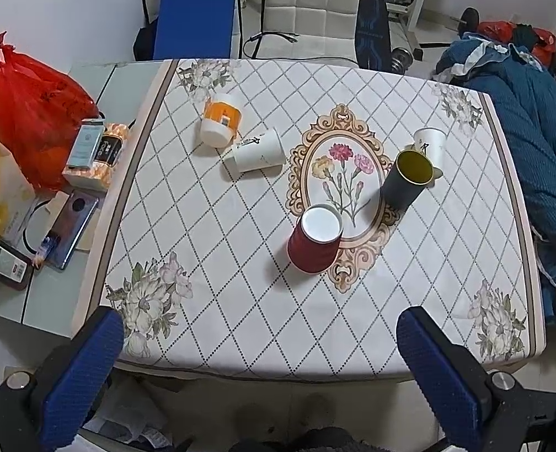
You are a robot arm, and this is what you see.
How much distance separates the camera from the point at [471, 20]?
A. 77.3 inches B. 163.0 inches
A
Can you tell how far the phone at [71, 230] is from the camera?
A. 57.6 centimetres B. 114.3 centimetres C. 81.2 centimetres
A
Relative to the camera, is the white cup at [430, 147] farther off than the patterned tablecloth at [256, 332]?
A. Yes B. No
A
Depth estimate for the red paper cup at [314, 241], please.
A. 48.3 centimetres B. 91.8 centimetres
A
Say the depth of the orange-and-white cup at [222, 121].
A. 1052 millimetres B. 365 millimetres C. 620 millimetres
C
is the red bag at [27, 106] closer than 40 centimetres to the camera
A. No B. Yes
A
